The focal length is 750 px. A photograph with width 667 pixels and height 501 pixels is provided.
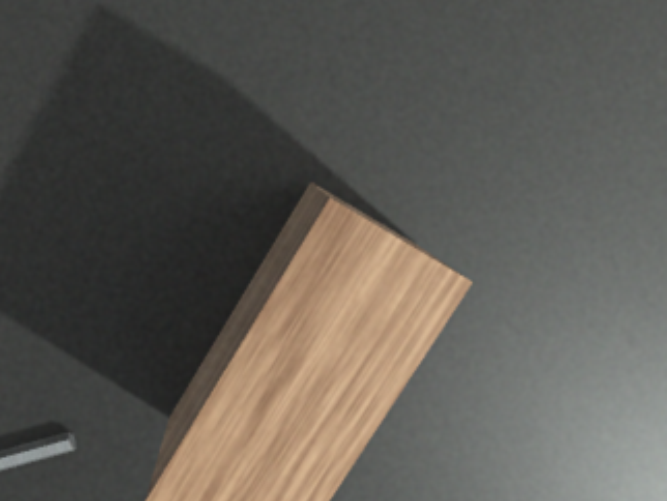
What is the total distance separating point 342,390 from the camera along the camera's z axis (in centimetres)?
20.9

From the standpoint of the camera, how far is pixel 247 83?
10.16 inches

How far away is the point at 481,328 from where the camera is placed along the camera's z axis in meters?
0.280

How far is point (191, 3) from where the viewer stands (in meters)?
0.252

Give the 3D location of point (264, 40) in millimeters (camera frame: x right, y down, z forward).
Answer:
(-24, -71, 256)

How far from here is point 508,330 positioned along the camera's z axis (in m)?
0.281

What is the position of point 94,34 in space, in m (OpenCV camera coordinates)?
(-0.082, -0.074, 0.250)

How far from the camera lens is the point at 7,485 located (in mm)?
271

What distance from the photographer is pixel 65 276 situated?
26.1cm

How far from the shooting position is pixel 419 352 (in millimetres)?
210
